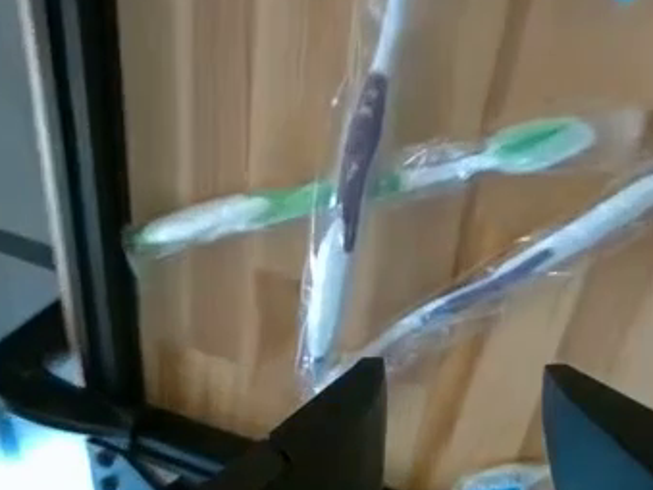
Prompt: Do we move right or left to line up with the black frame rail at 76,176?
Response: Left.

